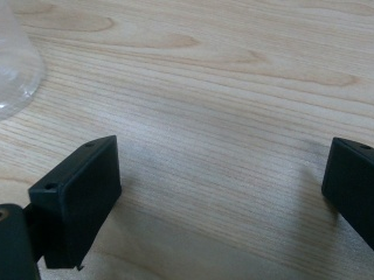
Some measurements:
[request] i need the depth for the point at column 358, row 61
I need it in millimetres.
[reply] 130 mm.
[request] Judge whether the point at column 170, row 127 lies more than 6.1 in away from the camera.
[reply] No.
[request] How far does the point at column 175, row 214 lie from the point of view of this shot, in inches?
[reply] 3.8 in.
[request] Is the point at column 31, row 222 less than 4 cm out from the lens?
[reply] No.
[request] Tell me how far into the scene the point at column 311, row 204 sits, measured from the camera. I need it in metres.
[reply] 0.097 m.
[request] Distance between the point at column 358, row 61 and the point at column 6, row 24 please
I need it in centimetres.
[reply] 19.9 cm.
